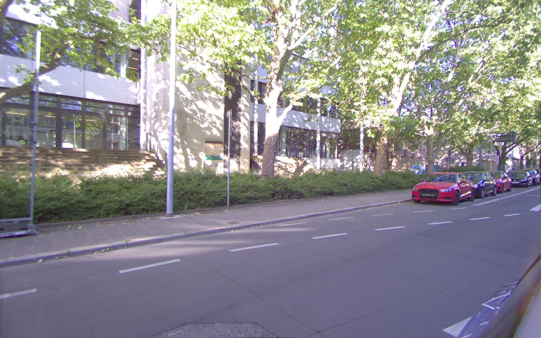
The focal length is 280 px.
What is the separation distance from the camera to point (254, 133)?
2146 centimetres

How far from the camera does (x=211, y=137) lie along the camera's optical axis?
17.9 metres

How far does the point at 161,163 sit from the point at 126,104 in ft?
19.8

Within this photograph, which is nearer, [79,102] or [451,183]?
[451,183]

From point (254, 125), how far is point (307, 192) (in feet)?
33.9

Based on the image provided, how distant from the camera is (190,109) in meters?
17.0

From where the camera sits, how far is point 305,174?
14.5 meters

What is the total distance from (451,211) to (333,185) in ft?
16.4

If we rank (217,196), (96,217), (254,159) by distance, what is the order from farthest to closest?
(254,159) > (217,196) > (96,217)

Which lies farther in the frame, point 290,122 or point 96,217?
point 290,122

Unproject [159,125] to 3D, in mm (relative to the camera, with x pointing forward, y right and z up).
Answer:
(16533, -6326, 2294)

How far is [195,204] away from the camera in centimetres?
887

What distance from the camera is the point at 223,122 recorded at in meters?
18.5

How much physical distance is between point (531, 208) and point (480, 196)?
472 cm

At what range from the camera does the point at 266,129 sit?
1138 cm

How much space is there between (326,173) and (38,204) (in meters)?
12.5

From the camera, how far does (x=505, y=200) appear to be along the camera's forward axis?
541 inches

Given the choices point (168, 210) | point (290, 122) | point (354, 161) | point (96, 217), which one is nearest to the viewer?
point (96, 217)

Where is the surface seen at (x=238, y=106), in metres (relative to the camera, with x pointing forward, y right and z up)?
(19.27, -1.96, 3.90)

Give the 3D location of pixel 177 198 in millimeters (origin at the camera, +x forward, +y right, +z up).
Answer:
(8738, -2805, -983)

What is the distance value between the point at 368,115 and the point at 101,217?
13.1 metres

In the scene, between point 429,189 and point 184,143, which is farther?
point 184,143

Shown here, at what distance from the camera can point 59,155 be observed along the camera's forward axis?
42.8ft
